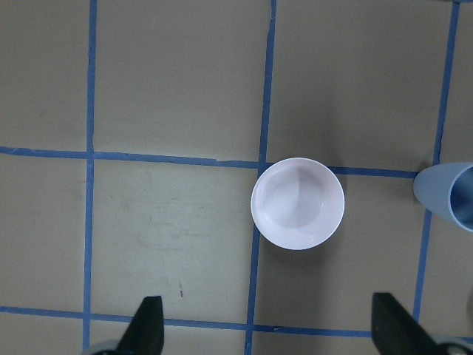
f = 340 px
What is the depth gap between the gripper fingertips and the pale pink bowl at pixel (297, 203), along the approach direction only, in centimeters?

31.9 centimeters in the pointing direction.

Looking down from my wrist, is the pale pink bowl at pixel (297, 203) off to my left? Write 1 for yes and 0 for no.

0

